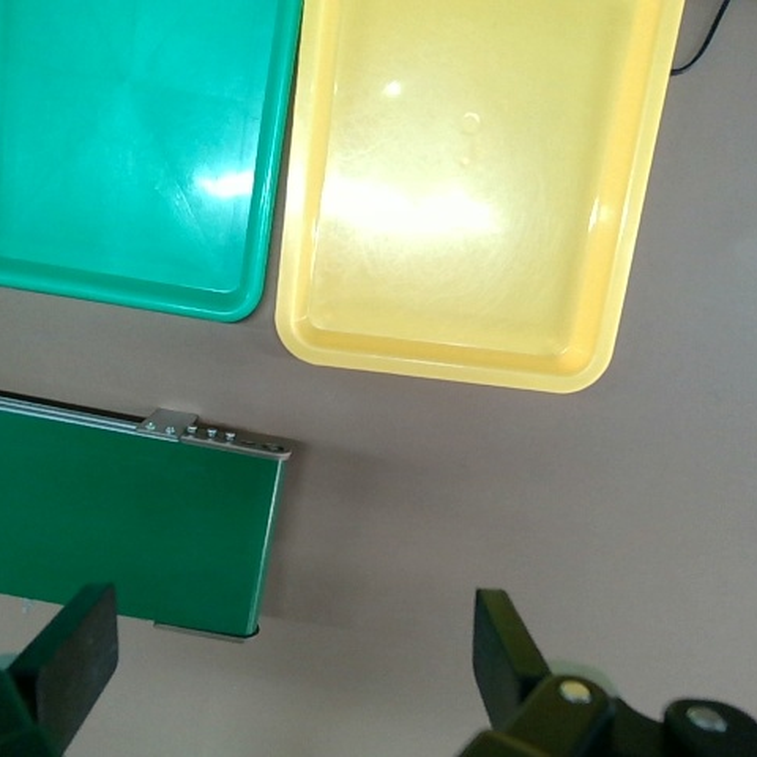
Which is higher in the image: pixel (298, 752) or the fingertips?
The fingertips.
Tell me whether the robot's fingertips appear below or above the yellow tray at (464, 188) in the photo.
Below.
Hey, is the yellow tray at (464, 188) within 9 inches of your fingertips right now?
Nope.
